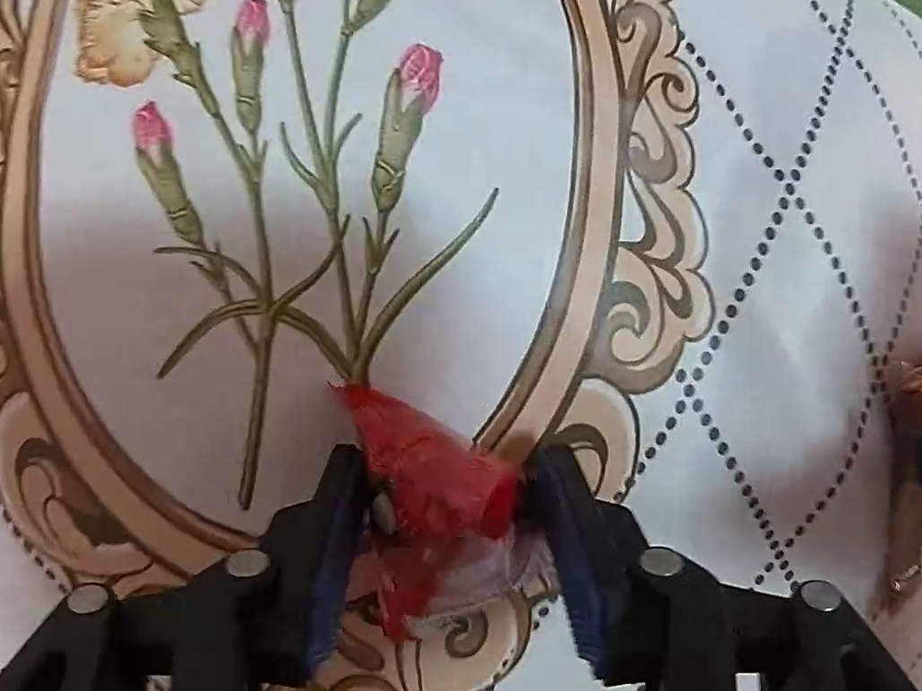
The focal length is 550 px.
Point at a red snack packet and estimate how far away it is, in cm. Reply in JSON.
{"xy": [446, 557], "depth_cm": 9.6}
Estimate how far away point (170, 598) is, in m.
0.068
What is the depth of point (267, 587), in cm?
6.9
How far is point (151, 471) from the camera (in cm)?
9.8
